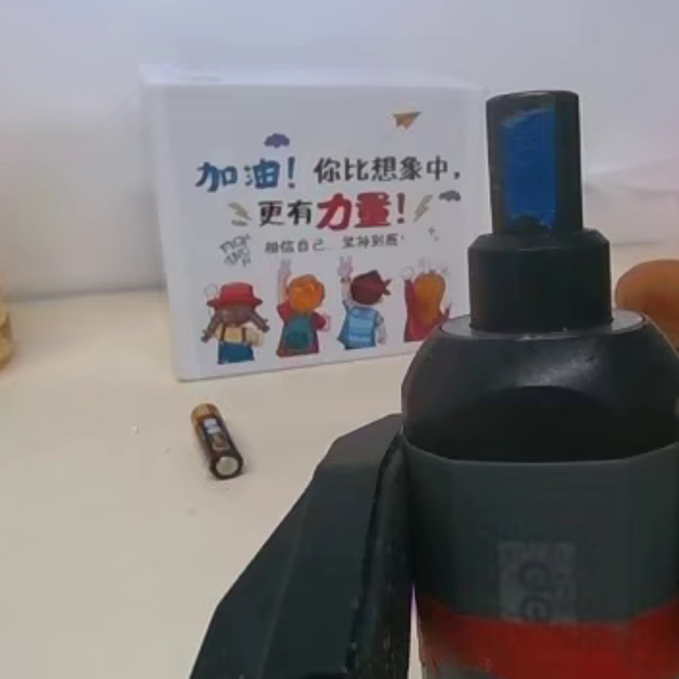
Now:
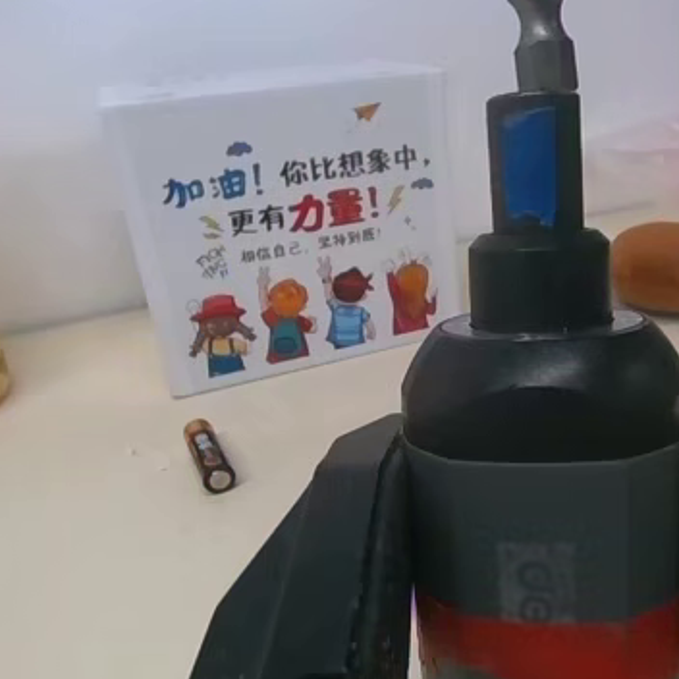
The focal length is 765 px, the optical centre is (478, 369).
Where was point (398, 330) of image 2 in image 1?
[409, 337]
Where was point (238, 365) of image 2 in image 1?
[248, 355]
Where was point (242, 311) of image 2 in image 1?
[258, 301]
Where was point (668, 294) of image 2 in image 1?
[676, 329]
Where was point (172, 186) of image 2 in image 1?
[207, 169]
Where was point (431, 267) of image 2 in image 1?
[448, 278]
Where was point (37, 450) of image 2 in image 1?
[37, 418]
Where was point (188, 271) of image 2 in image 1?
[210, 255]
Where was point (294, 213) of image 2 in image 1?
[322, 210]
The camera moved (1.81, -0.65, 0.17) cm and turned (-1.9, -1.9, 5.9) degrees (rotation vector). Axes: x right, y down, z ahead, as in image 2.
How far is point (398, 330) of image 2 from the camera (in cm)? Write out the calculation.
Match in image 1: (409, 337)
Lens distortion: small
Corrected for the turn = (409, 337) rotated by (1.9, 1.9, -5.9) degrees = (430, 318)
Disparity in x = 430 - 398 = 32 px
Pixels from centre = 430 - 478 = -48 px
Depth = (focal length * move right - pixels from centre * move ahead) / disparity = (765 * 1.81 - (-48) * 0.17) / 32 = (1384.65 - (-8.16)) / 32 = 1392.81 / 32 = 43.5 cm
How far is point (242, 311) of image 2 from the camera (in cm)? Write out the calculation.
Match in image 1: (258, 301)
Lens distortion: small
Corrected for the turn = (258, 301) rotated by (1.9, 1.9, -5.9) degrees = (277, 298)
Disparity in x = 277 - 242 = 35 px
Pixels from centre = 277 - 478 = -201 px
Depth = (focal length * move right - pixels from centre * move ahead) / disparity = (765 * 1.81 - (-201) * 0.17) / 35 = (1384.65 - (-34.17)) / 35 = 1418.82 / 35 = 40.5 cm
